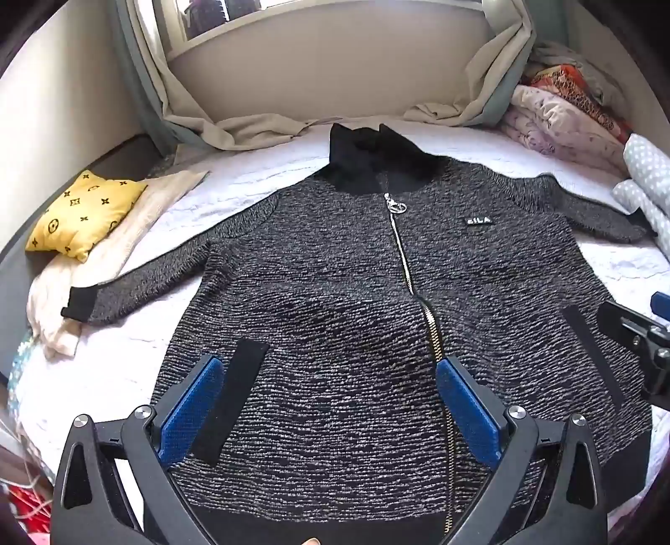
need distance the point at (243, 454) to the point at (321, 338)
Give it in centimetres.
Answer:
Roughly 12.2 centimeters.
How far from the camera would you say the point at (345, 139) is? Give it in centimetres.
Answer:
The point at (345, 139) sits about 56.0 centimeters away.
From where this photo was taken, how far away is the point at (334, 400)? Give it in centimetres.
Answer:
The camera is 18.7 centimeters from the point at (334, 400).
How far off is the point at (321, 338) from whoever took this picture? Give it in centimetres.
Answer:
It's about 22.8 centimeters away.
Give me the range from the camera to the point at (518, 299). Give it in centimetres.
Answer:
I'd estimate 20.9 centimeters.
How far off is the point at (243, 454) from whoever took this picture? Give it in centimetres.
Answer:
Maybe 15.6 centimeters.
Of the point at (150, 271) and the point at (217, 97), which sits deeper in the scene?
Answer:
The point at (217, 97) is farther.
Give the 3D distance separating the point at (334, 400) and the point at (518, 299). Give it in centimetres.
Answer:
Around 20.5 centimeters.
